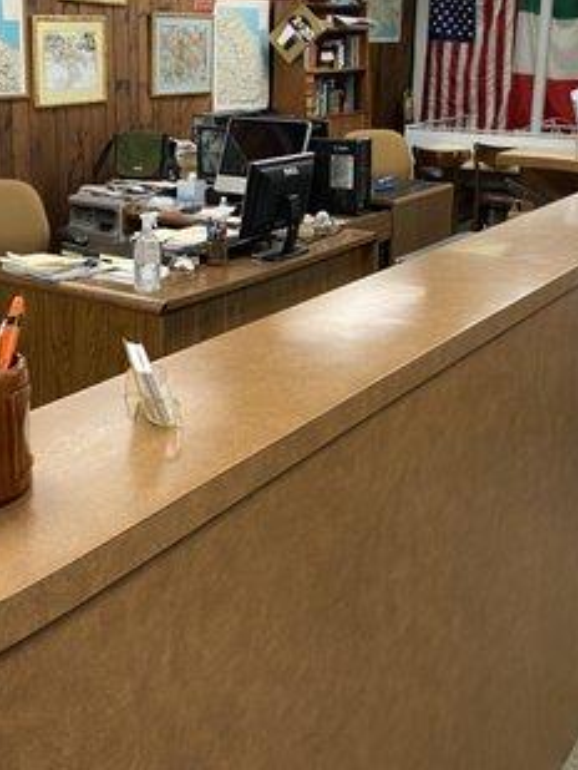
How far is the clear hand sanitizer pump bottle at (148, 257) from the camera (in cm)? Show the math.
Opposite edges: (147, 211), (147, 293)
Real span ≈ 25.8 cm
Span in pixels = 293 - 211 = 82 px
Focal length ≈ 960 px
Distance = focal length × real span / span in pixels = 960 × 25.8 / 82 = 302.0 cm
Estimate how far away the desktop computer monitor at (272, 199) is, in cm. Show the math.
Opposite edges: (289, 154), (270, 260)
Real span ≈ 38.5 cm
Span in pixels = √((289 - 270)² + (260 - 154)²) = 108 px
Distance = focal length × real span / span in pixels = 960 × 38.5 / 108 = 342.2 cm
